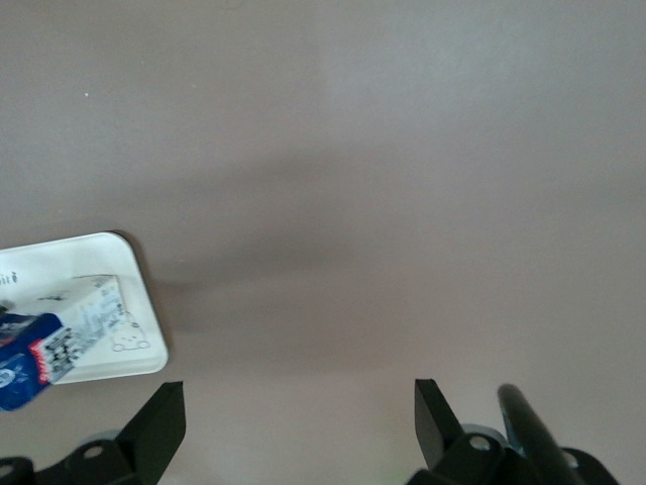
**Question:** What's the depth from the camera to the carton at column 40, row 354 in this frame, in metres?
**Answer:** 0.407 m

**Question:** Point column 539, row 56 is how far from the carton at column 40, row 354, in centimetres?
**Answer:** 61.8 cm

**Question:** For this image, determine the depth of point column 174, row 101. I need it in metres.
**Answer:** 0.461 m

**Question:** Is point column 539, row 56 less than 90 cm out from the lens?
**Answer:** yes

